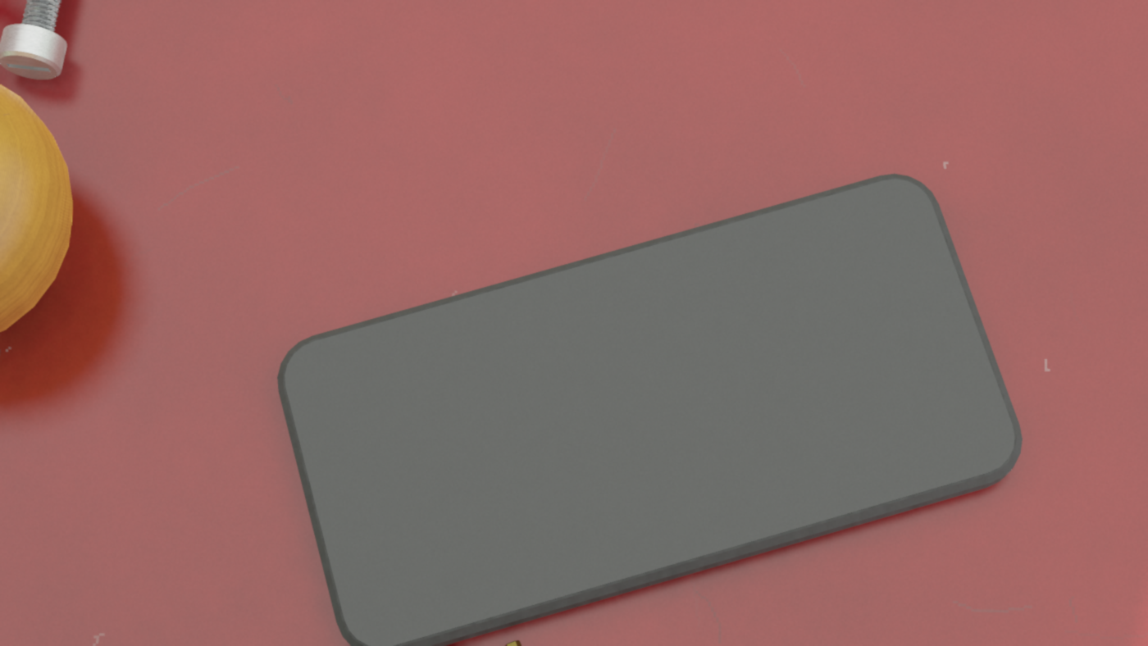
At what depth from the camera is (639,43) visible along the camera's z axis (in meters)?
0.49

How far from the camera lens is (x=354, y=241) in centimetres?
47.9

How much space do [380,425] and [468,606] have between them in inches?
1.80

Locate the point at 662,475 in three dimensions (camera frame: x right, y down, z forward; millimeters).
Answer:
(20, 34, 451)

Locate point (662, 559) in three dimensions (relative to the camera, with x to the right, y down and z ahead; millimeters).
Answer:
(19, 52, 446)

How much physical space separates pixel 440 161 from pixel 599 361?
6.6 centimetres

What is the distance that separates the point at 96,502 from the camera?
0.46 metres

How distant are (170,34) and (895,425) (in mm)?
199

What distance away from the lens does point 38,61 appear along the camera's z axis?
0.48m

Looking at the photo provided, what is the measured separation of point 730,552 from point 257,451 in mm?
111

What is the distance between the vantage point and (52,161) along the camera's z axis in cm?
44.8

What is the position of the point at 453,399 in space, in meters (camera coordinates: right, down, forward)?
(-0.027, 0.017, 0.458)

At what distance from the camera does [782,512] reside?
44.8cm

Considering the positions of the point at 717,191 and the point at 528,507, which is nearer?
the point at 528,507

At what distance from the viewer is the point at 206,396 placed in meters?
0.47

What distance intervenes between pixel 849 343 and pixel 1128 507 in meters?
0.07

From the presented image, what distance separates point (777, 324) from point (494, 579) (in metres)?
0.09

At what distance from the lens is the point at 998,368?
45.8 cm

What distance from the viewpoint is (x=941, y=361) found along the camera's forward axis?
0.46m
